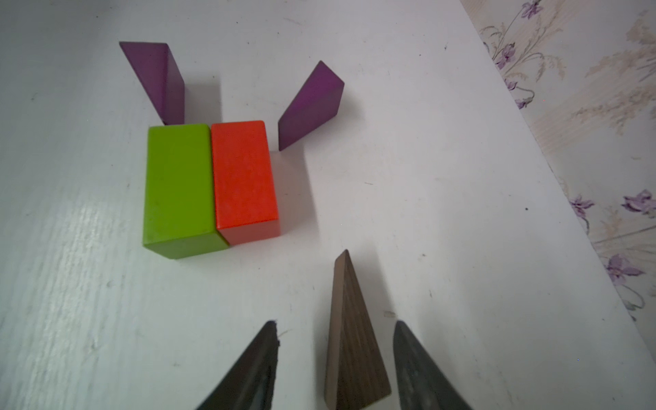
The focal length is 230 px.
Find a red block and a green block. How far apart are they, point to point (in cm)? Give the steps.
Red block: at (244, 192), depth ≈ 11.7 cm
Green block: at (181, 232), depth ≈ 10.5 cm
Gap in the image plane ≈ 3.0 cm
Depth gap = 11.7 - 10.5 = 1.2 cm
Straight-line distance = √(gap in the image plane² + depth gap²) = √(3.0² + 1.2²) = 3.2 cm
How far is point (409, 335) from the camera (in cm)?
8.4
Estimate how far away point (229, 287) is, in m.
0.126
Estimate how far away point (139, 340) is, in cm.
11.0
